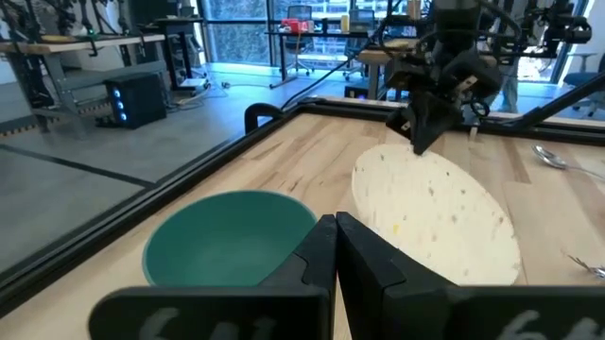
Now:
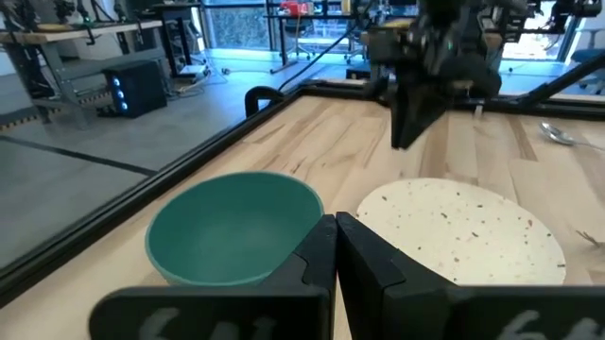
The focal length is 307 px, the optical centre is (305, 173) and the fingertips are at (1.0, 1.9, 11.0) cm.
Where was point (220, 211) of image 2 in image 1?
[218, 228]
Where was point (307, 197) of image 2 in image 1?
[303, 217]
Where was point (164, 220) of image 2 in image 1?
[162, 236]
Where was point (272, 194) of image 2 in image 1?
[269, 212]
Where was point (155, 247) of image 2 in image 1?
[153, 263]
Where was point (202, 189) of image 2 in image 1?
[201, 205]
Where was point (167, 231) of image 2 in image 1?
[165, 247]
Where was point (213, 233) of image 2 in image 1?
[209, 252]
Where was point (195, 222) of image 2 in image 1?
[193, 238]
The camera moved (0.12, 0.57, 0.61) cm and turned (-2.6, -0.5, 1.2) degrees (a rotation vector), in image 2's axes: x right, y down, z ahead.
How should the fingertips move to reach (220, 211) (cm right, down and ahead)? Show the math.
In image 1: (218, 228)
Lens distortion: small
Without the rotation = (218, 228) rotated by (2.6, 0.5, -1.2) degrees = (223, 215)
Disparity in y = 215 − 211 = 4 px, too small to triangulate
Depth ≈ 32.0 cm
Right of the camera = (x − centre x) × depth / focal length = (220 − 305) × 32.0 / 307 = -8.9 cm
Down from the camera = (y − centre y) × depth / focal length = (211 − 173) × 32.0 / 307 = 4.0 cm
From the fingertips = (right, down, depth) − fingertips = (-8.9, 4.0, 32.0) − (1.0, 1.9, 11.0) = (-9.9, 2.1, 21.0) cm
Would closing now pinch that exact spot? no
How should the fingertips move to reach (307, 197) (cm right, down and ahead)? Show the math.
In image 1: (303, 217)
Lens distortion: small
Without the rotation = (303, 217) rotated by (2.6, 0.5, -1.2) degrees = (306, 203)
Disparity in y = 203 − 197 = 6 px, too small to triangulate
Depth ≈ 29.3 cm
Right of the camera = (x − centre x) × depth / focal length = (307 − 305) × 29.3 / 307 = 0.2 cm
Down from the camera = (y − centre y) × depth / focal length = (197 − 173) × 29.3 / 307 = 2.3 cm
From the fingertips = (right, down, depth) − fingertips = (0.2, 2.3, 29.3) − (1.0, 1.9, 11.0) = (-0.8, 0.4, 18.3) cm
Would closing now pinch that exact spot? no
